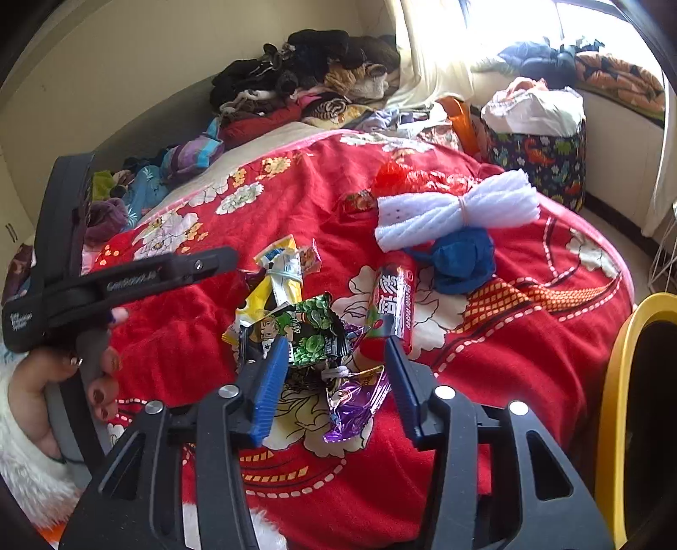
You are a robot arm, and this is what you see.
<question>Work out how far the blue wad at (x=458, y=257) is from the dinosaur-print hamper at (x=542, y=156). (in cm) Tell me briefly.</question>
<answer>distance from the blue wad at (x=458, y=257) to the dinosaur-print hamper at (x=542, y=156) is roughly 99.4 centimeters</answer>
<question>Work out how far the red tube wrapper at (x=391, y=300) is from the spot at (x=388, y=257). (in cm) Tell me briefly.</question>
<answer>distance from the red tube wrapper at (x=391, y=300) to the spot at (x=388, y=257) is roughly 5.1 centimeters</answer>
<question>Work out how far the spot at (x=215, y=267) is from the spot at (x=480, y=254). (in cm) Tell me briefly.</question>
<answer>distance from the spot at (x=215, y=267) to the spot at (x=480, y=254) is roughly 19.6 centimeters</answer>
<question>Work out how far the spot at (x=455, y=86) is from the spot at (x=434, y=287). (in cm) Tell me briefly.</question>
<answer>distance from the spot at (x=455, y=86) to the spot at (x=434, y=287) is roughly 166.9 centimeters</answer>
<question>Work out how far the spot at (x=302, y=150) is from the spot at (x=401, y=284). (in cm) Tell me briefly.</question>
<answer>distance from the spot at (x=302, y=150) to the spot at (x=401, y=284) is roughly 53.1 centimeters</answer>
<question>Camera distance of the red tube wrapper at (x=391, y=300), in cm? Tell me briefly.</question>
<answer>The red tube wrapper at (x=391, y=300) is at a depth of 17.3 centimeters.</answer>
